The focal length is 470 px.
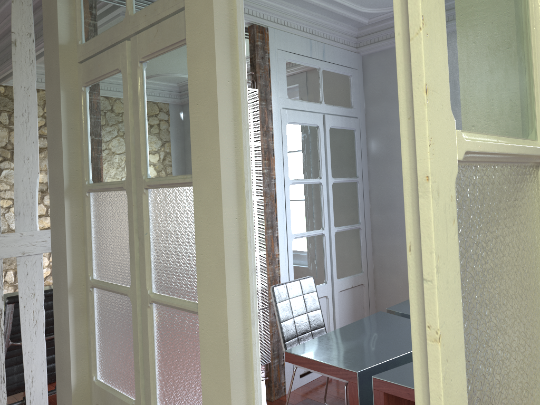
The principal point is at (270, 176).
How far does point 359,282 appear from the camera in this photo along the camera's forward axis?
4.27m

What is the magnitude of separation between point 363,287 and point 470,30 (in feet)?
13.0

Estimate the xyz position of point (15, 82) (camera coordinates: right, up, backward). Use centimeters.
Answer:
(-129, 48, -237)

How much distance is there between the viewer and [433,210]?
0.46 metres

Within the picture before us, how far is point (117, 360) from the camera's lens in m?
1.97

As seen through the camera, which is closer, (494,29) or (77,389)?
(494,29)

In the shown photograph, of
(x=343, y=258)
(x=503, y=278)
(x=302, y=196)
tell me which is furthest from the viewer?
(x=343, y=258)

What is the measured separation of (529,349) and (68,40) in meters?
2.14

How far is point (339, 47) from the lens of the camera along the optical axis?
4.26m

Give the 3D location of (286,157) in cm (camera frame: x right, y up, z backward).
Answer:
(13, 15, -365)

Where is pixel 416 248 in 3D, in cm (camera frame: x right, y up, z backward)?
(15, -7, -48)

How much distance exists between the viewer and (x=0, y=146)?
4.91 m

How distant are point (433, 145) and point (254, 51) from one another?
3.14 metres

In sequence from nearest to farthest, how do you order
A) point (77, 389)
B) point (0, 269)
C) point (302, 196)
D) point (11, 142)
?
point (77, 389)
point (0, 269)
point (302, 196)
point (11, 142)

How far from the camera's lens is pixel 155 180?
1725 mm

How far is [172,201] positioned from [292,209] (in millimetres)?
2104

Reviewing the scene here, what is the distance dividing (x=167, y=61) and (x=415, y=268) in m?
1.39

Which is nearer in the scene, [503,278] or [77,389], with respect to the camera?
[503,278]

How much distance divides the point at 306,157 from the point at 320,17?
1.20m

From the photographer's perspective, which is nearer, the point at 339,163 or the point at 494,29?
the point at 494,29

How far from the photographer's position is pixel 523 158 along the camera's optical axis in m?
0.69

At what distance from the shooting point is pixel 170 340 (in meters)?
1.68

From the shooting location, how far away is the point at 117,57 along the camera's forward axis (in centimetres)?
190
